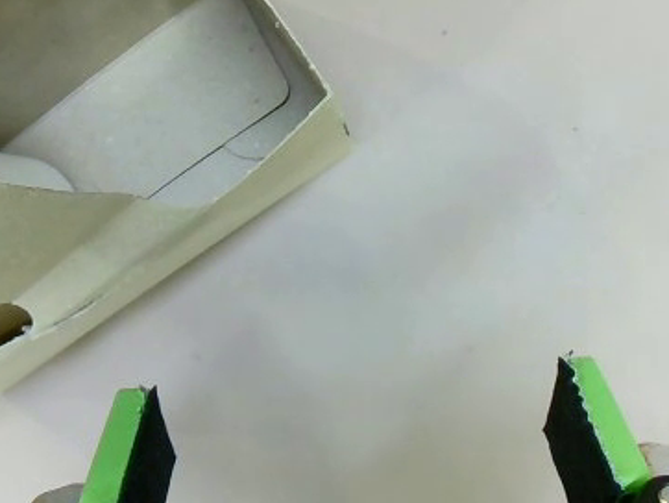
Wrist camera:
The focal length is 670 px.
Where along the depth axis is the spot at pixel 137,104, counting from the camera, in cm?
25.2 centimetres
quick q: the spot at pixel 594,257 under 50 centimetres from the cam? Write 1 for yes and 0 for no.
1
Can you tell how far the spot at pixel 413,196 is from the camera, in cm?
24.0 centimetres
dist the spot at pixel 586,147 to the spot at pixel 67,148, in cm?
20.3 centimetres
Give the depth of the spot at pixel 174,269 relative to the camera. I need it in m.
0.237 metres
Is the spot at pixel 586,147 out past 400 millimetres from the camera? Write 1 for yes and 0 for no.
0
